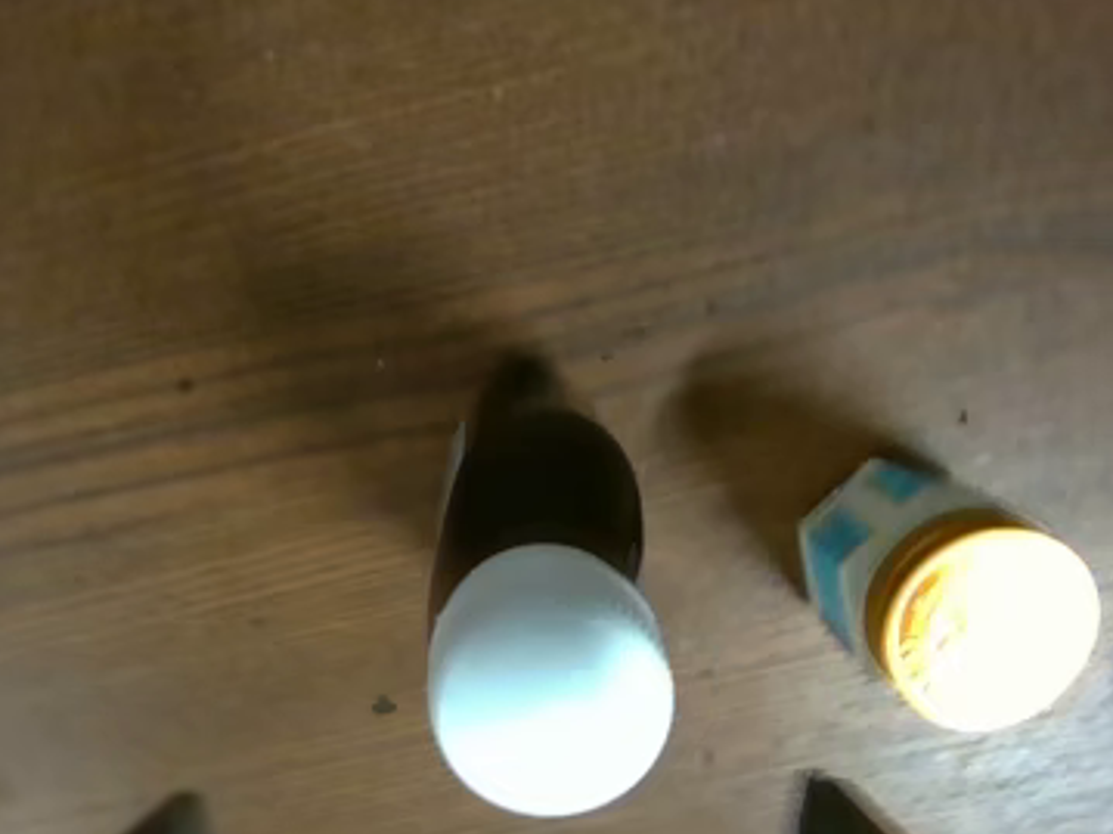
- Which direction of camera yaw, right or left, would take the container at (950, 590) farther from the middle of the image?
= left
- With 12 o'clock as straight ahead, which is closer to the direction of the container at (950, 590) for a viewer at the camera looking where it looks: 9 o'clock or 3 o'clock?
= 3 o'clock
